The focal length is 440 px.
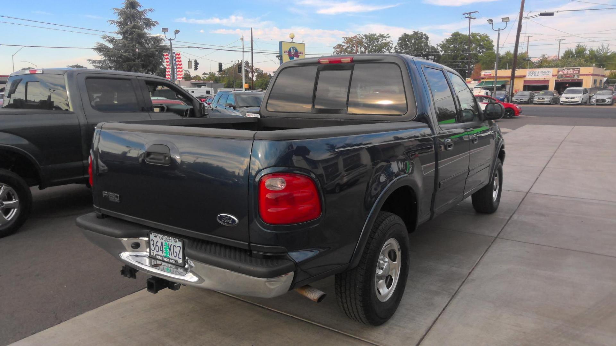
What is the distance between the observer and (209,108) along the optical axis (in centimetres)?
1009

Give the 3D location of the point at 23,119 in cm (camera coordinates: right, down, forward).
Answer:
(-318, -60, 495)

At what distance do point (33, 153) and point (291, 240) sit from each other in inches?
160

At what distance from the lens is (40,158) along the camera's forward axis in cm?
507

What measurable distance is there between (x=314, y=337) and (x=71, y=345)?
1.60 metres

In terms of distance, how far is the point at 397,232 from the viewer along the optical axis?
307 cm

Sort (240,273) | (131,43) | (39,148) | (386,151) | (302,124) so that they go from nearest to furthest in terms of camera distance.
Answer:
(240,273)
(386,151)
(302,124)
(39,148)
(131,43)

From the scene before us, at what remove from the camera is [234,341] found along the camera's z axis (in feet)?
9.68

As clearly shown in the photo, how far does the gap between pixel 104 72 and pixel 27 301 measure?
3417 mm

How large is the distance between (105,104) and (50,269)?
8.06 feet

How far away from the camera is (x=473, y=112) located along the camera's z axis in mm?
4855

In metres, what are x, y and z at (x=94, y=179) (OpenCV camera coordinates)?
(-1.49, 0.05, 3.09)

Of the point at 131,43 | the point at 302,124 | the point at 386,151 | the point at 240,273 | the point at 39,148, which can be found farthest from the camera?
the point at 131,43

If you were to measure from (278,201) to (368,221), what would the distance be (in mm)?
735

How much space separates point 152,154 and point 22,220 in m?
3.37

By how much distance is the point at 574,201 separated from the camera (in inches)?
263

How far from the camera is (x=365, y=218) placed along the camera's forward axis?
107 inches

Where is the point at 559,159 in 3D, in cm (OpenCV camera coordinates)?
(598, -33, 1052)

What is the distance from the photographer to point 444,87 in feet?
14.1

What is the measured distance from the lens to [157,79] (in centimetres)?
653

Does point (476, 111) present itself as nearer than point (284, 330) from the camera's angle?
No

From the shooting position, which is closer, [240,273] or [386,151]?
[240,273]

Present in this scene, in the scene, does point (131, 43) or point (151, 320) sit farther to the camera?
point (131, 43)
